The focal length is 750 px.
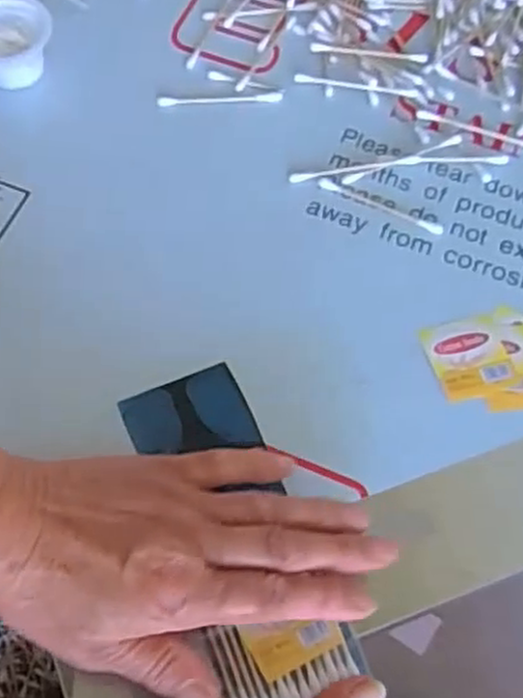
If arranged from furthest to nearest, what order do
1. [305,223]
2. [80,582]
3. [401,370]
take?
[305,223] > [401,370] > [80,582]

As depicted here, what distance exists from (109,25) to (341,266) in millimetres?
224

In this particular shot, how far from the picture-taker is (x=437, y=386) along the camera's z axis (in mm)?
387

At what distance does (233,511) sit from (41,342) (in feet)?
0.49

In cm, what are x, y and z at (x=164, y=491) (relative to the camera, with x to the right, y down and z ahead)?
(-4.0, 5.9, 30.4)

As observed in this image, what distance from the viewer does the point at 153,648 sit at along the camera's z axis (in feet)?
0.92

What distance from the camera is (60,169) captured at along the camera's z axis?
1.428 feet

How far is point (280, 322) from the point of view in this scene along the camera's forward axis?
0.40 metres

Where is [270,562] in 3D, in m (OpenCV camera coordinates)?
(0.004, 0.086, 0.296)

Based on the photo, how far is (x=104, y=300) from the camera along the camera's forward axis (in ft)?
1.33

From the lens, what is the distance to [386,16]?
19.85 inches

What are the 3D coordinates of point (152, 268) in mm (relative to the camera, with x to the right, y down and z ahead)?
(-60, -44, 416)

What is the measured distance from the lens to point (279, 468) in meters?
0.34

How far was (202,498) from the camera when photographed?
12.14 inches

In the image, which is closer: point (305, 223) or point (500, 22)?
point (305, 223)

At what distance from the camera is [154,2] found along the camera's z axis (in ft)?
1.66

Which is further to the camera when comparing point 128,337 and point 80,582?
point 128,337

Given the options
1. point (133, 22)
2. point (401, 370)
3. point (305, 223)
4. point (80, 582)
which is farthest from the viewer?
point (133, 22)

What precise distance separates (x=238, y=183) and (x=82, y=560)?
0.807 ft

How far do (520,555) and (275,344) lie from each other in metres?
0.15

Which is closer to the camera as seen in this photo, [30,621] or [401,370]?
[30,621]

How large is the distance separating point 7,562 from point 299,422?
0.16 m

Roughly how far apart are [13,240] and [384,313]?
0.677 feet
